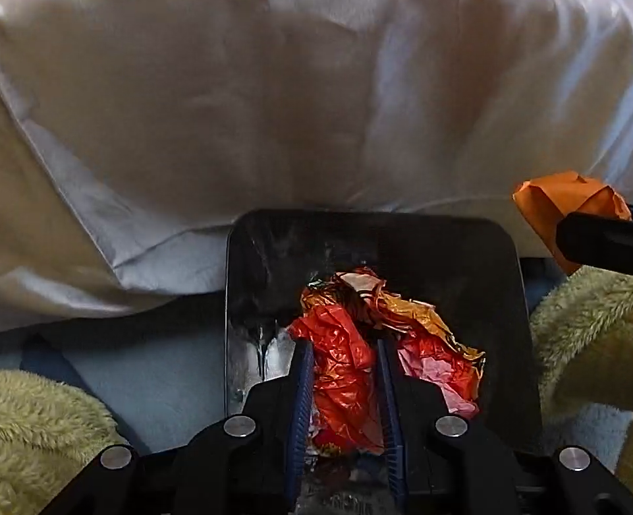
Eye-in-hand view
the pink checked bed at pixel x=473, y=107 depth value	Not in view.
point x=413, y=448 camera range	74 millimeters.
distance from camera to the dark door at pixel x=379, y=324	Not in the image.
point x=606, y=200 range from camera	127 millimeters.
